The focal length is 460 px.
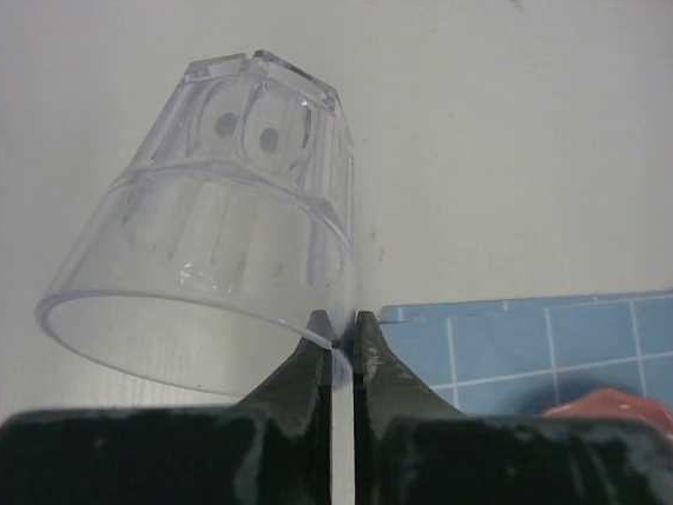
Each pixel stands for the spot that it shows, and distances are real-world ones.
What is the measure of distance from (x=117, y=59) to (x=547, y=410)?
371 mm

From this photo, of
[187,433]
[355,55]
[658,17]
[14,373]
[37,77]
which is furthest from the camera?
[658,17]

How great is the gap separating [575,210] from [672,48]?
0.668ft

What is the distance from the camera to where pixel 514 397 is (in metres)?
0.319

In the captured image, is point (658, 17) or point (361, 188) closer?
point (361, 188)

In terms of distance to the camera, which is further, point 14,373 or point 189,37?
point 189,37

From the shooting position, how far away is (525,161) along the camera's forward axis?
353mm

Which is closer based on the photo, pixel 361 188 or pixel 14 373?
pixel 14 373

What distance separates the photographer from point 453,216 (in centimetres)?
32.9

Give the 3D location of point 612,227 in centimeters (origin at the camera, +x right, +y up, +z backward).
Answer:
(22.5, 2.0, -36.5)

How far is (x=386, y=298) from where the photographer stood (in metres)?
0.307

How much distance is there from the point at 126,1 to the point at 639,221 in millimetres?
415

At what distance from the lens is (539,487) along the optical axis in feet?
0.099

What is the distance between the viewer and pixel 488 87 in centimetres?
35.4

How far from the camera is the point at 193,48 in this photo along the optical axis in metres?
0.299

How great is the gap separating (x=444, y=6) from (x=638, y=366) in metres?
0.320

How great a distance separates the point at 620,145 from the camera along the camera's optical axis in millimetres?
381

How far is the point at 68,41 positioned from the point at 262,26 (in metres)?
0.118

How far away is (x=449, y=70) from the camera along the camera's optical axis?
13.68 inches

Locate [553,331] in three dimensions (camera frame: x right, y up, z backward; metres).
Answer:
(0.162, -0.059, -0.335)

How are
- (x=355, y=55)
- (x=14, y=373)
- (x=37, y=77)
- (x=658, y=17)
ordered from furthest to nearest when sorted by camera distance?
(x=658, y=17), (x=355, y=55), (x=37, y=77), (x=14, y=373)

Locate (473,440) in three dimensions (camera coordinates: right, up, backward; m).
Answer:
(0.010, -0.014, -0.032)

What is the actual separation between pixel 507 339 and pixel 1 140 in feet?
1.118
